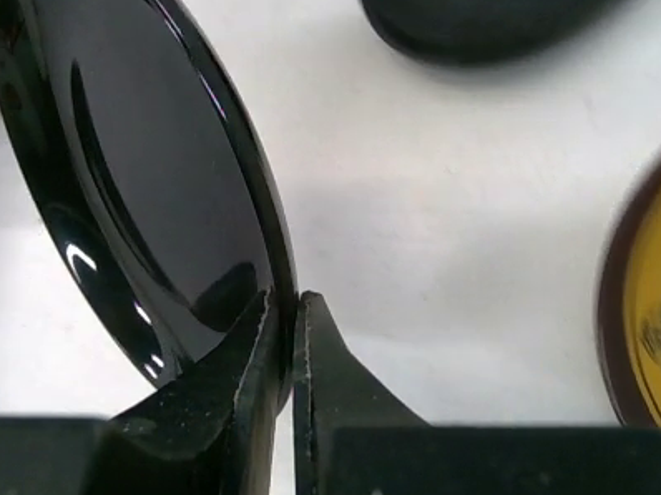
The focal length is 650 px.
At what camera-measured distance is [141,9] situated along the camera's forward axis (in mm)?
146

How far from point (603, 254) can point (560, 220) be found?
3.1cm

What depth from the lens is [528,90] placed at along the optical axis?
0.259 m

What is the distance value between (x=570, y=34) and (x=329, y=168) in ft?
0.419

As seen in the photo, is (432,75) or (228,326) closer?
(228,326)

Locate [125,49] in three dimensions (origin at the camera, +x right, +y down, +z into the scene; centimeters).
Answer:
(-5.2, -5.1, 16.4)

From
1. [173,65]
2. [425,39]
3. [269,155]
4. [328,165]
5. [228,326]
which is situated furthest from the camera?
[269,155]

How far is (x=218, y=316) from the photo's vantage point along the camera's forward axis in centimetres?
19.3

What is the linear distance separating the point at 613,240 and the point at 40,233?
1.449ft

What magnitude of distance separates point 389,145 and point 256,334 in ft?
0.654

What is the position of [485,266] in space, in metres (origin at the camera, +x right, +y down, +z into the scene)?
(0.062, 0.008, 0.260)

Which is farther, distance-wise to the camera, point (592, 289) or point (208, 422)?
point (592, 289)

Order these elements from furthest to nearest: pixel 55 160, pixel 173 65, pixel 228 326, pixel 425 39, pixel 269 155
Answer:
pixel 269 155 → pixel 425 39 → pixel 55 160 → pixel 228 326 → pixel 173 65

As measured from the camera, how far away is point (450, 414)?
0.852ft

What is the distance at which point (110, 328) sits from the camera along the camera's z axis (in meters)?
0.234

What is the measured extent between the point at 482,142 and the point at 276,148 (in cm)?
12.3

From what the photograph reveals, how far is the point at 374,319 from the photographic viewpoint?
0.291 m

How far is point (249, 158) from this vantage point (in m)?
0.131

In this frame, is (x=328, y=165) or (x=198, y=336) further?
(x=328, y=165)

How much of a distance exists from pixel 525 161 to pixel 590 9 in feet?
0.195

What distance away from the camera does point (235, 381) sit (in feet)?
0.307

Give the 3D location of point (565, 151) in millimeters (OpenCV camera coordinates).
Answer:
(89, -36, 246)

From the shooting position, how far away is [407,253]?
0.935 ft
